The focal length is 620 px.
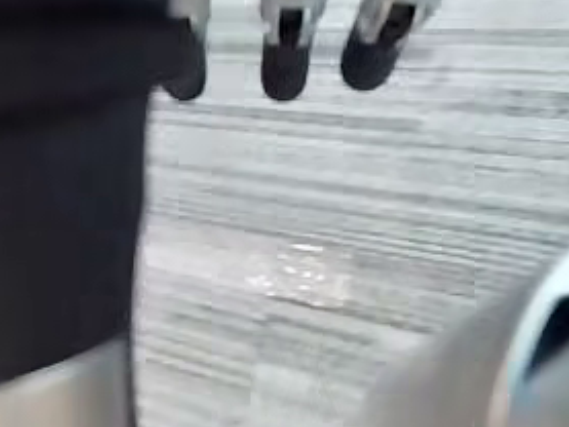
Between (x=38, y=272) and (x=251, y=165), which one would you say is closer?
(x=38, y=272)

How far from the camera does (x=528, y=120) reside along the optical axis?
526 millimetres

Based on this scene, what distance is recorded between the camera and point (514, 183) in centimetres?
52.0

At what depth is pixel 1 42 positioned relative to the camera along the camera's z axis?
0.134 ft

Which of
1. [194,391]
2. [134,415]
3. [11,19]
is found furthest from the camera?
[194,391]

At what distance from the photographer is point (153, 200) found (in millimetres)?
605

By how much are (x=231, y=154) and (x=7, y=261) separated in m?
0.55

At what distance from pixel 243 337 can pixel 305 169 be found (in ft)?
0.53

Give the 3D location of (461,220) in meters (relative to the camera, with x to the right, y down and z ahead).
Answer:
(0.140, 0.006, 0.525)

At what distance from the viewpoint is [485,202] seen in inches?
20.57

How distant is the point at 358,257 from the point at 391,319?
0.06m

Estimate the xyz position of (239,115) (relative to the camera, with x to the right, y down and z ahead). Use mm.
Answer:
(-44, -94, 596)

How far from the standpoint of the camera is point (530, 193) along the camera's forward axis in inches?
20.28

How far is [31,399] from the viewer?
4.8cm

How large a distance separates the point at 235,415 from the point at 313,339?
0.10 m

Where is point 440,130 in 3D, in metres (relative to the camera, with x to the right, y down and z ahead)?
(0.128, -0.069, 0.543)

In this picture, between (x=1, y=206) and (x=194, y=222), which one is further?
(x=194, y=222)

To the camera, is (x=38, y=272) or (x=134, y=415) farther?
(x=134, y=415)

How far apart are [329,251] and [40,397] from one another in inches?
19.80

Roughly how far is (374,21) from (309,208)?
389 mm

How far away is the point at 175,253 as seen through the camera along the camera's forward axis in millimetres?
587

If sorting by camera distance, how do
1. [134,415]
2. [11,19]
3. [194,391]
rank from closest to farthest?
[11,19] → [134,415] → [194,391]

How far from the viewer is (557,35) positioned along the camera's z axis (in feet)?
1.75
